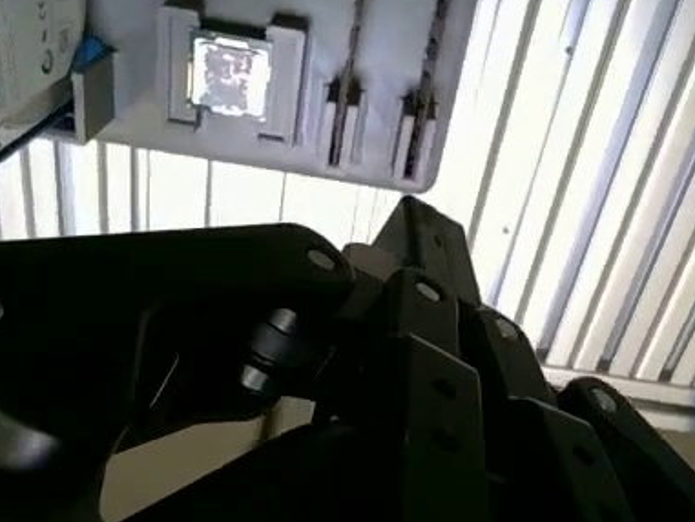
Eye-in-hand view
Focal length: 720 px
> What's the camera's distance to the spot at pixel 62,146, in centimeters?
37.5 cm
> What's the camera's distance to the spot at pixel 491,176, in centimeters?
36.6 cm
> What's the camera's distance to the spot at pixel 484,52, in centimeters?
33.4 cm
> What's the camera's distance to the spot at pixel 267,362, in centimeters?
10.8 cm
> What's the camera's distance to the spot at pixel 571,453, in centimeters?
8.8 cm
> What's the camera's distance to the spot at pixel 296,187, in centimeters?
37.7 cm
